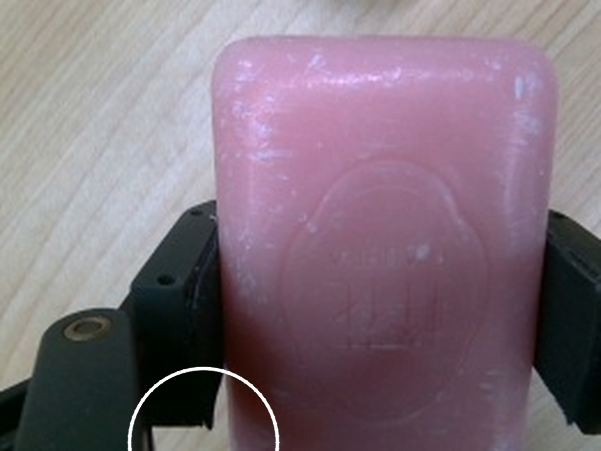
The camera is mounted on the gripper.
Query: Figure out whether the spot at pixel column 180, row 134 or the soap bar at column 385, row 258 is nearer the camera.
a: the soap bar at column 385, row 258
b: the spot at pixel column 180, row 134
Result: a
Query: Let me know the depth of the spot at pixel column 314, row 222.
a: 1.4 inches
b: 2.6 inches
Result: b
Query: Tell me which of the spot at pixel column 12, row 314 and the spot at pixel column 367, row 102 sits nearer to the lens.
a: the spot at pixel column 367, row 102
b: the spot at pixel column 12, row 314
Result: a
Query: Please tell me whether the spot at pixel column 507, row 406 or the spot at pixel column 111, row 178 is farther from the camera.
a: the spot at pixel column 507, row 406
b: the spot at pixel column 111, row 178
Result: b
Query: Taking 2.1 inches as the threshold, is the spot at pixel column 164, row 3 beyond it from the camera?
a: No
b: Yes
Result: b
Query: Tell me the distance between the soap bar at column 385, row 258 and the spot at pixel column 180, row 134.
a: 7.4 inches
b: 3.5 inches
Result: b
